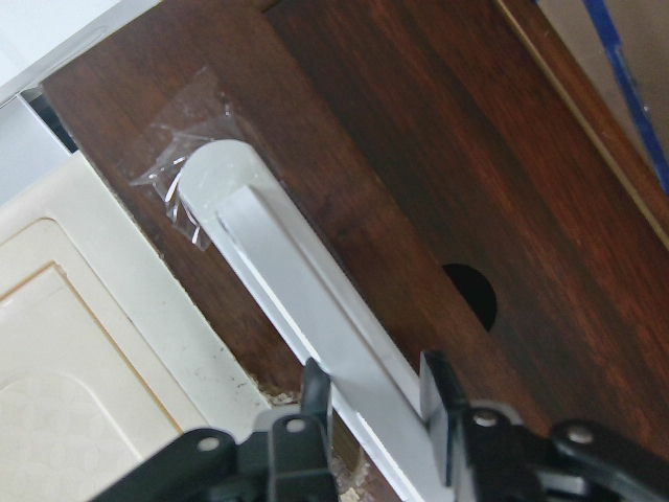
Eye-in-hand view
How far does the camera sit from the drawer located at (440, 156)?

22.5cm

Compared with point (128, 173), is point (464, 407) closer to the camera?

Yes

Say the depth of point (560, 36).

22.7cm

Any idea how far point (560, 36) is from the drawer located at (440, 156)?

8.0cm

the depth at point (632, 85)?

20.9cm

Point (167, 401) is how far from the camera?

22.4cm

